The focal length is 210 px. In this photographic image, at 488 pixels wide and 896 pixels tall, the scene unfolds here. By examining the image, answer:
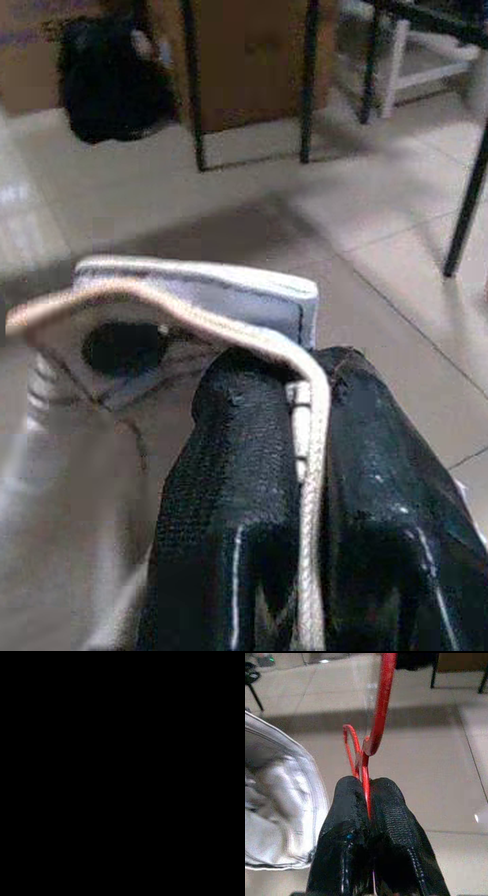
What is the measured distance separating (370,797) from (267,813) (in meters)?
0.28

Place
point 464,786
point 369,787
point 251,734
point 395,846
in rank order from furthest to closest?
point 464,786 → point 251,734 → point 369,787 → point 395,846

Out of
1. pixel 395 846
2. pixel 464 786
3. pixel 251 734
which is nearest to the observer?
pixel 395 846

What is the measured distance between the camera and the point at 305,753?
0.34 m

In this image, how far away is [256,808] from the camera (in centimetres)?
28.6

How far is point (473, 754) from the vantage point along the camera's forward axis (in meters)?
1.10

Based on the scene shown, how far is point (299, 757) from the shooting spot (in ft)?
1.12

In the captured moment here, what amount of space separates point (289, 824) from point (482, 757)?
1.06 m

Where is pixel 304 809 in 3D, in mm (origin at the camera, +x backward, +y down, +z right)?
(-334, 60, -105)

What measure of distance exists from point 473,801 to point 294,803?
0.85 meters

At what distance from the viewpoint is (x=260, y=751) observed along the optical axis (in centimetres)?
28.4

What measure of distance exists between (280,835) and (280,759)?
11.9 centimetres

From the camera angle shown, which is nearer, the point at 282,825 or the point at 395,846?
the point at 395,846

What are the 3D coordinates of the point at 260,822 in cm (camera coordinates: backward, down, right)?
(-28.5, 7.1, -15.6)

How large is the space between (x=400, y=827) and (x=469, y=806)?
38.29 inches

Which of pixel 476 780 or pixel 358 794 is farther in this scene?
pixel 476 780

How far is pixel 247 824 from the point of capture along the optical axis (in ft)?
0.89

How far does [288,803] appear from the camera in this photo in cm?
31.7

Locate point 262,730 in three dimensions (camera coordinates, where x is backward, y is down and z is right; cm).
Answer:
(-26.9, -6.2, -14.4)

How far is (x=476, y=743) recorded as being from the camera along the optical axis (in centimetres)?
114.1

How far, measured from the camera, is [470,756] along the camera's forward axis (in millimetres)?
1091
